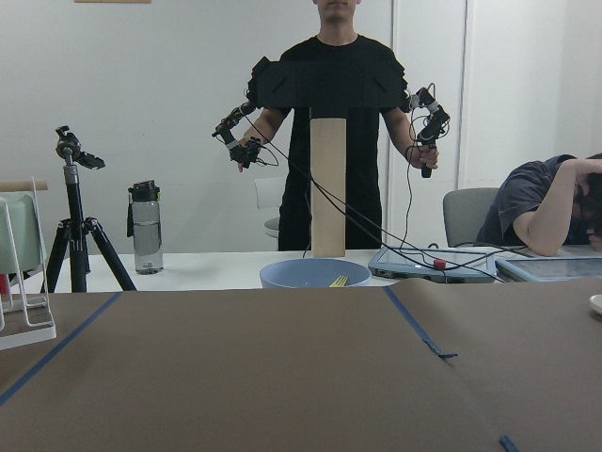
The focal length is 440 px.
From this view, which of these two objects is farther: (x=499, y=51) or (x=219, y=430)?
(x=499, y=51)

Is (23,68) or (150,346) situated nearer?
(150,346)

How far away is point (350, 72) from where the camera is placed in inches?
46.19

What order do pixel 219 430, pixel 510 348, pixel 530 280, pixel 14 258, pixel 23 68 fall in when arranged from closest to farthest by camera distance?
pixel 219 430 → pixel 510 348 → pixel 14 258 → pixel 530 280 → pixel 23 68

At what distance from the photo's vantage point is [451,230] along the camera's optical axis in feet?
6.24

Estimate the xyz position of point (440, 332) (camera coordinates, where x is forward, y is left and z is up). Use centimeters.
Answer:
(50.3, -16.0, -12.0)

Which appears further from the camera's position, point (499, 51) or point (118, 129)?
point (499, 51)

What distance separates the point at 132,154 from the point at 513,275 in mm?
1994

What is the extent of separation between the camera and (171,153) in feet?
7.74

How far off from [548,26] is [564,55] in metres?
0.19

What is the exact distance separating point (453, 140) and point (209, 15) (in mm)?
1505

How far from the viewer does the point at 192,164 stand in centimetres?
238.0

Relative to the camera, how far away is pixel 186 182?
7.863 ft

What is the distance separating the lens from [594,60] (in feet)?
8.24

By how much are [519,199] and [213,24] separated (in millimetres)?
1732

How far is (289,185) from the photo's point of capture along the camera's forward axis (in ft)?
4.72

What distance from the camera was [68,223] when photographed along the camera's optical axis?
0.77 m

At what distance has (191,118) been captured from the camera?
233.3 cm

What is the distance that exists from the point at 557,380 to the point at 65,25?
8.437 feet

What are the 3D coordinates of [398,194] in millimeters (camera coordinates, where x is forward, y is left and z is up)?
(2575, -569, 200)

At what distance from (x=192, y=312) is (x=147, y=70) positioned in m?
2.04

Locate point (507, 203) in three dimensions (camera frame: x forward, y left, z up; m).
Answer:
(1.423, -0.670, 0.080)

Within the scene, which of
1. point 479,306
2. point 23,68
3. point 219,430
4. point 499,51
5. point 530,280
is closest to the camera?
point 219,430
